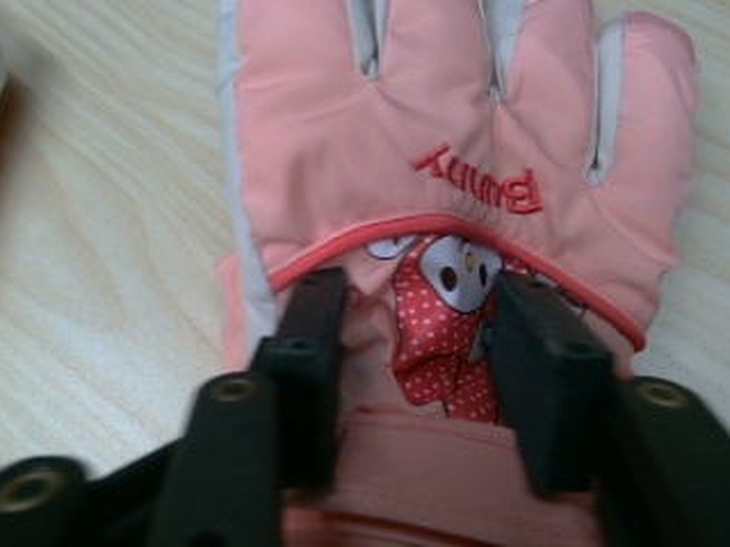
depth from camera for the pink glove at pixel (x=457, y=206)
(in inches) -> It's 3.8 inches away.
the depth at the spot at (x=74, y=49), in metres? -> Looks like 0.167 metres.
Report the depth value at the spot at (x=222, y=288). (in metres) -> Around 0.132 metres.
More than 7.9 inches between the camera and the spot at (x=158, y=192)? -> no
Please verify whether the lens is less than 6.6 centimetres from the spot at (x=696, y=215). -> no
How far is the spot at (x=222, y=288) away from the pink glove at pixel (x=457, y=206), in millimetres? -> Around 69 millimetres.
